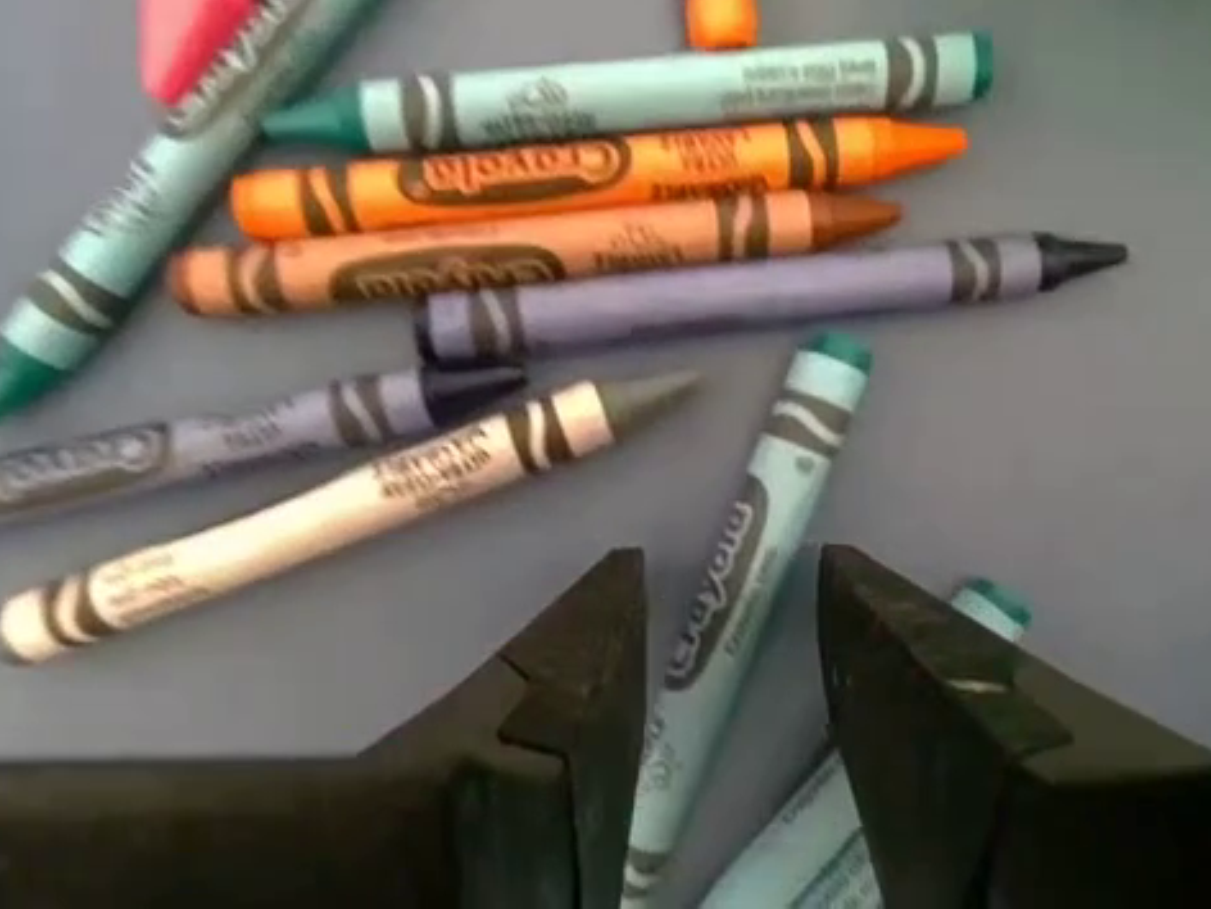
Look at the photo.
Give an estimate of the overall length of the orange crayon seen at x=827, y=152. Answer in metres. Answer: Around 0.092 m, longest side.
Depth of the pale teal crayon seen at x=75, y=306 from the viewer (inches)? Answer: 3.9 in from the camera.
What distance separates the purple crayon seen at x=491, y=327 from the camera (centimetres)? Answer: Roughly 10.3 cm from the viewpoint.
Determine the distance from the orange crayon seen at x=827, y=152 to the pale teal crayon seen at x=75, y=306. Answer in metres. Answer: Close to 0.094 m.
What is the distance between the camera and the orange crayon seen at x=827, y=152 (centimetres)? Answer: It's about 10.4 cm away.
